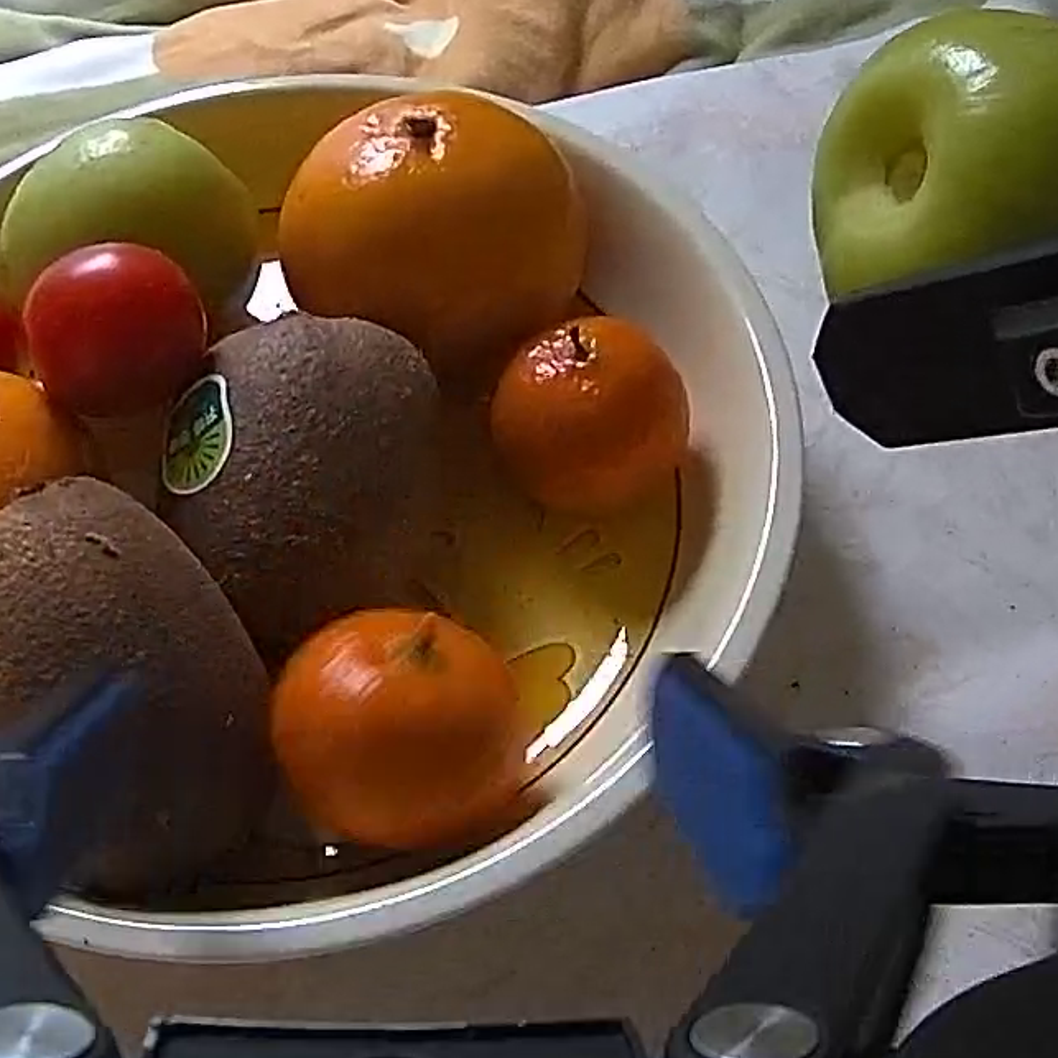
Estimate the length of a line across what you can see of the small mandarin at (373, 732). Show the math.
Physical span ≈ 3.9 cm
Edge pixels: (272, 742), (525, 719)
Span in pixels = √((525 - 272)² + (742 - 719)²) = 254 px
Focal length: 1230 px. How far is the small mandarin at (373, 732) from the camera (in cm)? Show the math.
Distance = focal length × physical span / span in pixels = 1230 × 3.9 / 254 = 18.9 cm
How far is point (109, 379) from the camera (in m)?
0.214
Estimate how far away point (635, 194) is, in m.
0.253
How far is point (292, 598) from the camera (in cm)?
20.1
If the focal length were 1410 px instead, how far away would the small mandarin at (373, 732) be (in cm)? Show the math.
Distance = focal length × physical span / span in pixels = 1410 × 3.9 / 254 = 21.6 cm
